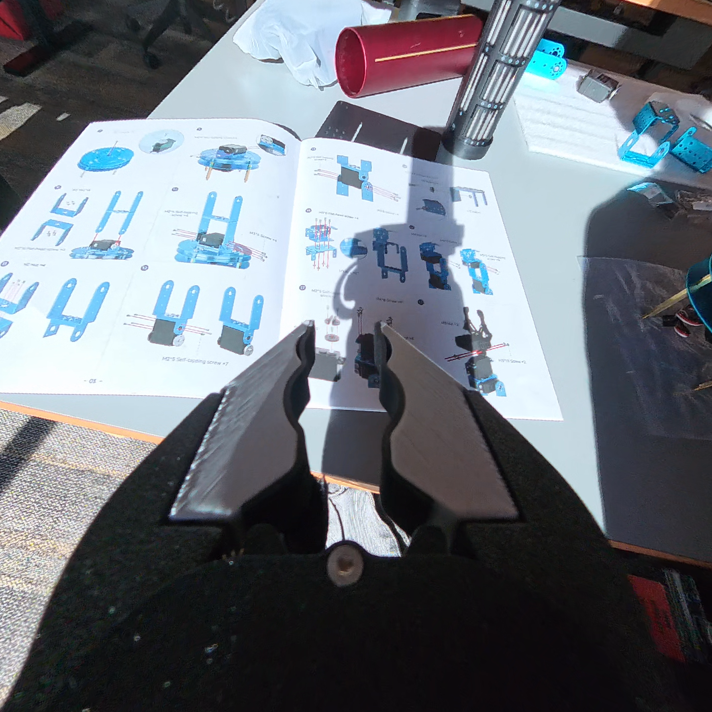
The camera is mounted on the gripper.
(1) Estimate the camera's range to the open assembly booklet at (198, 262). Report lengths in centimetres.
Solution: 23.4 cm, roughly.
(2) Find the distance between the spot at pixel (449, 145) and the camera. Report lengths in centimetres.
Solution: Estimated at 37.3 cm.
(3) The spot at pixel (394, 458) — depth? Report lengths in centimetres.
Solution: Roughly 7.4 cm from the viewpoint.
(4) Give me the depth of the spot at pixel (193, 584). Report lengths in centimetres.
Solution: The camera is 4.9 cm from the spot at pixel (193, 584).
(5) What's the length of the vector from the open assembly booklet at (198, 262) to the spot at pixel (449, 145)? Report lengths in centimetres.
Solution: 31.5 cm
